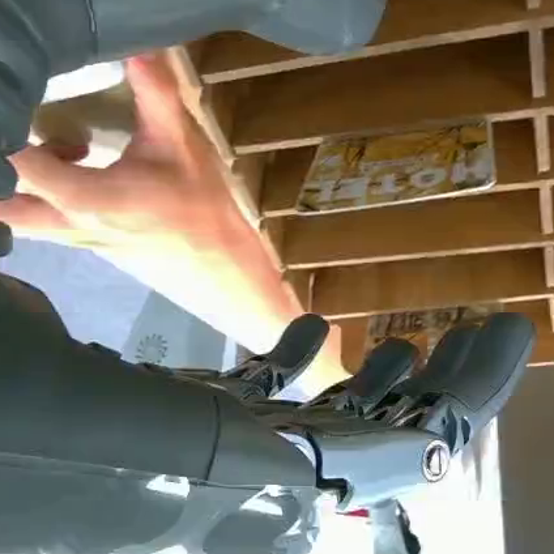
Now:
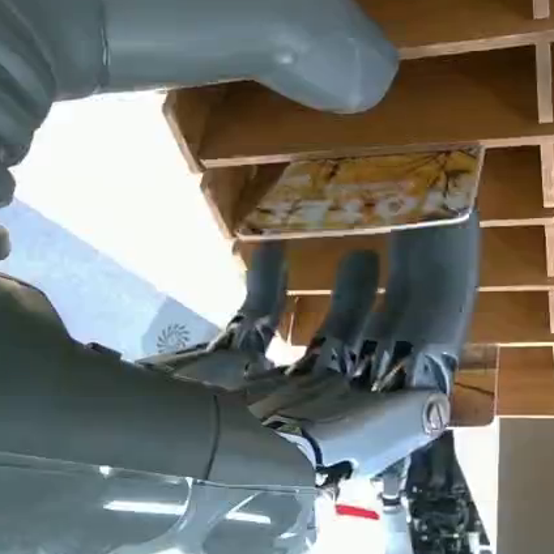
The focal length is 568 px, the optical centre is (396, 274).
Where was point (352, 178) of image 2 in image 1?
[380, 155]
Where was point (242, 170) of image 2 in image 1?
[264, 157]
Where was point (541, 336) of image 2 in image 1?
[539, 290]
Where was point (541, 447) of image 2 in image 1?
[536, 406]
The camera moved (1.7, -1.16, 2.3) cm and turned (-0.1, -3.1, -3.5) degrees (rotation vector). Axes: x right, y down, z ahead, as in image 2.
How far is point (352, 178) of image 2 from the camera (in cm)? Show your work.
Match in image 1: (380, 155)
Lens distortion: small
With the camera's turn undone = (380, 155) rotated by (0.1, 3.1, 3.5) degrees = (418, 154)
Shift in x = 418 − 352 = 66 px
Pixels from centre = 418 − 396 = 22 px
Depth = (focal length × move right − pixels from centre × move ahead) ÷ shift = (568 × 1.7 − 22 × 2.3) ÷ 66 = (965.6 − 50.6) ÷ 66 = 915 ÷ 66 = 13.9 cm
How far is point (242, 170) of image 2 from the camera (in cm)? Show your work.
Match in image 1: (264, 157)
Lens distortion: small
With the camera's turn undone = (264, 157) rotated by (0.1, 3.1, 3.5) degrees = (303, 150)
Shift in x = 303 − 242 = 61 px
Pixels from centre = 303 − 396 = -93 px
Depth = (focal length × move right − pixels from centre × move ahead) ÷ shift = (568 × 1.7 − (-93) × 2.3) ÷ 61 = (965.6 − (-213.9)) ÷ 61 = 1179.5 ÷ 61 = 19.3 cm
